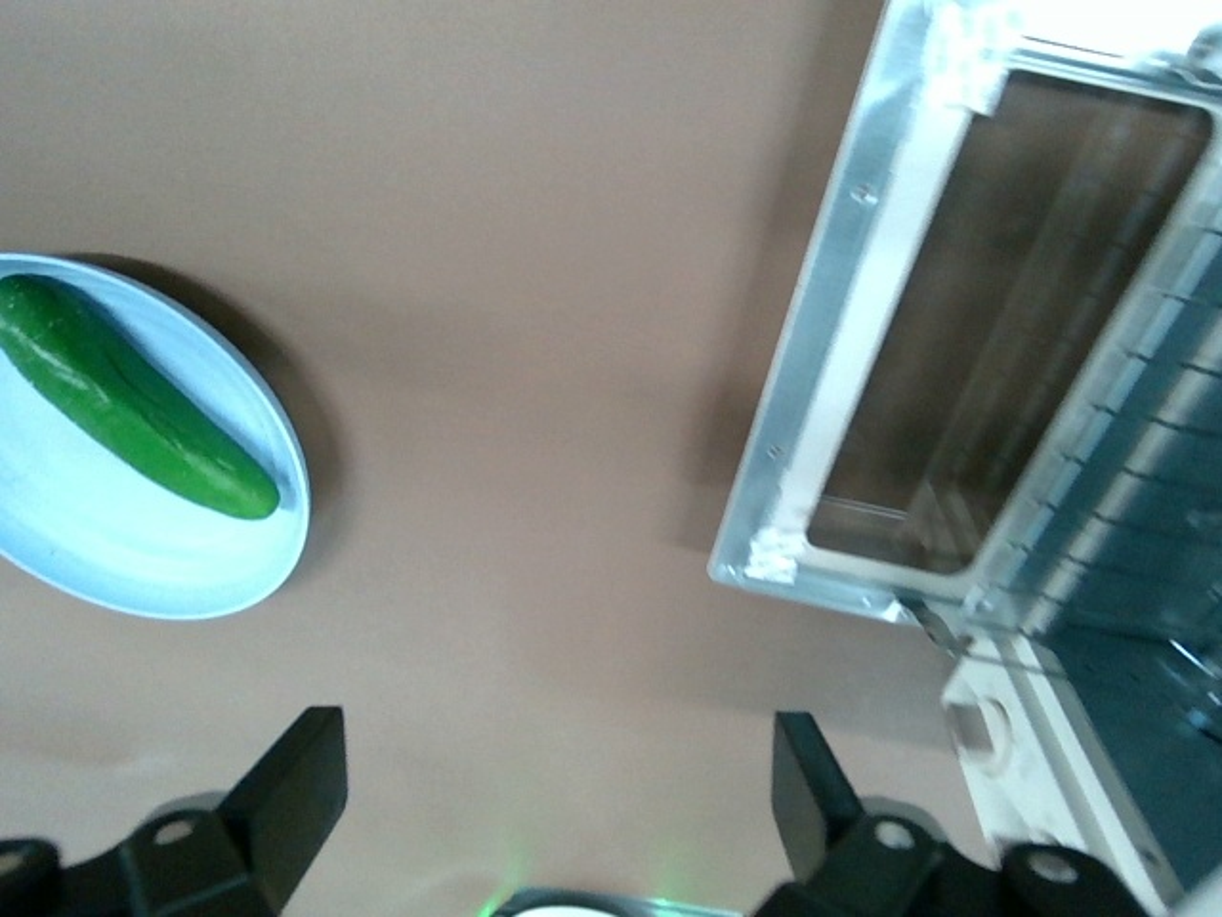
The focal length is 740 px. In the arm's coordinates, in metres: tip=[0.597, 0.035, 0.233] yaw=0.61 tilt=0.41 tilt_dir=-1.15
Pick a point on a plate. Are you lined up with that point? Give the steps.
Plate: at (90, 526)
Going straight down, the gripper lands at: (637, 323)
Gap right in the picture ~ -0.333 m
Gap up in the picture ~ -0.126 m
Picture right, in the arm's axes = (cos(yaw), sin(yaw)) = (cos(0.61), sin(0.61)) = (0.820, 0.573)
Picture up, in the arm's axes = (-sin(yaw), cos(yaw)) = (-0.573, 0.820)
Move = gap right * picture right + gap up * picture up = -0.333 * (0.820, 0.573) + (-0.126) * (-0.573, 0.820) = (-0.201, -0.294) m
Target = tip + move = (0.597, 0.035) + (-0.201, -0.294) = (0.396, -0.259) m
Distance to move = sqrt((-0.201)**2 + (-0.294)**2) = 0.356 m
Lined up (within 0.02 m)? 0.356 >= 0.02, so no
